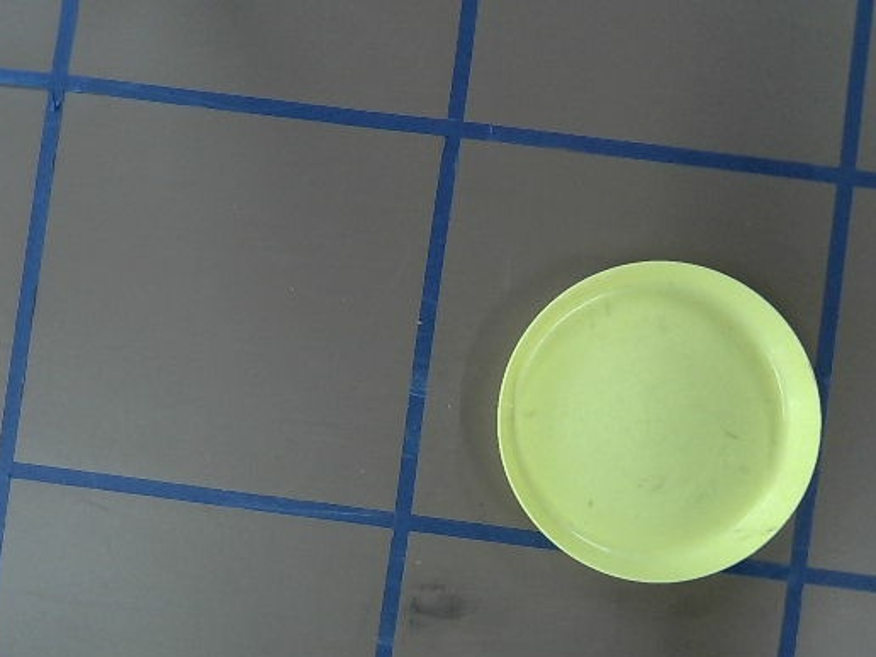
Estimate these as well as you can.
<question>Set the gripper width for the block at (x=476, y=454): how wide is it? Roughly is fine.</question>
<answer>block not visible</answer>
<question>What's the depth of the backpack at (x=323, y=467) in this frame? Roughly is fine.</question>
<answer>can't see any backpack</answer>
